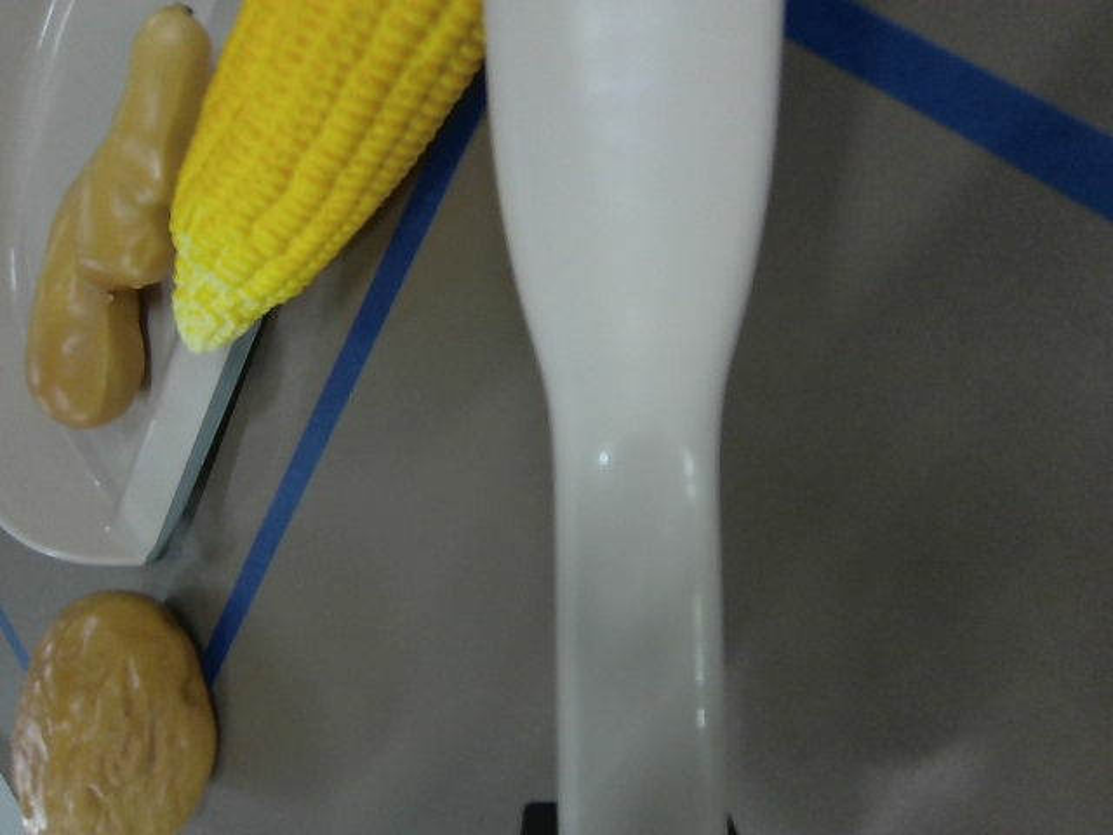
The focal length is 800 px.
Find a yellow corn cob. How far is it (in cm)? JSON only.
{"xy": [331, 96], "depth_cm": 16.5}
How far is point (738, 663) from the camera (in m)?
0.164
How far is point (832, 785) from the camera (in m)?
0.155
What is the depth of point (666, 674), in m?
0.111
